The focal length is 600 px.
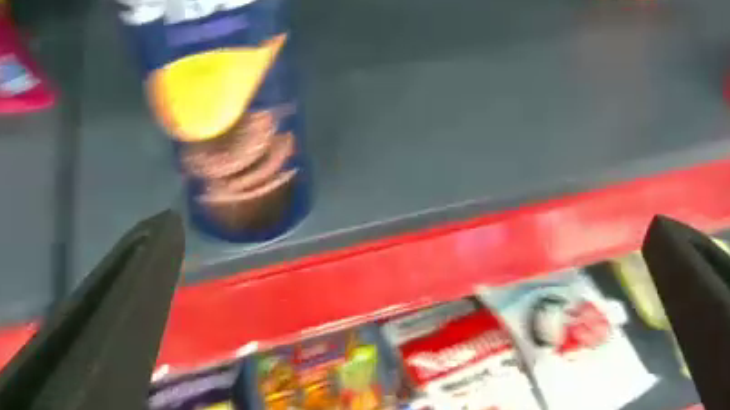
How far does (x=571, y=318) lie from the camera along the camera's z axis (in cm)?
67.7

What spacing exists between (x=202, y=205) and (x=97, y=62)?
0.693 feet

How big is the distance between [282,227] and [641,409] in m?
0.56

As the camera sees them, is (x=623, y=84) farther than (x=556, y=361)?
No

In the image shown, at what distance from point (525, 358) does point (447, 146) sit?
42.0 centimetres

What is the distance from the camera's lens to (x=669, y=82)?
14.12 inches

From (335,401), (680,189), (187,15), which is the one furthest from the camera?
(335,401)

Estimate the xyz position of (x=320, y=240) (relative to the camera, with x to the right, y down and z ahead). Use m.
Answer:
(-0.020, 0.017, 0.269)

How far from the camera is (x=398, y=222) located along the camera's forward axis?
277 millimetres

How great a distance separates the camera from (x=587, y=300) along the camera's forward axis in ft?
2.27

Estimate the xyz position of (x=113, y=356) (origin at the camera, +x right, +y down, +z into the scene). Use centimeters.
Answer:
(-3.9, 2.4, 9.1)

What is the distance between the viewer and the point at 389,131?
1.084 feet

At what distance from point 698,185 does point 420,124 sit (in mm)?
149

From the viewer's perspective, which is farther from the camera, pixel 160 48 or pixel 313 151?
pixel 313 151

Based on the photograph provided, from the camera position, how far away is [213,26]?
19.3 centimetres

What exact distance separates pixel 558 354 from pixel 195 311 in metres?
0.51

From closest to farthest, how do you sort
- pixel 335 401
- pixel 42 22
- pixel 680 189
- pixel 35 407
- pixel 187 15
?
1. pixel 35 407
2. pixel 187 15
3. pixel 680 189
4. pixel 42 22
5. pixel 335 401

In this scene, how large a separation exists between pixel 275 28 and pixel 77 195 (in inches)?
6.60

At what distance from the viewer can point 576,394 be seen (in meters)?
0.63

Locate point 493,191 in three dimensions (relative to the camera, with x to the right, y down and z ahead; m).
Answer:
(0.064, -0.006, 0.291)

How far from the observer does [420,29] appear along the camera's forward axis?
415 mm

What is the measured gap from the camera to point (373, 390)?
2.059 feet

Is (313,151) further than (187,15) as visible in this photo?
Yes
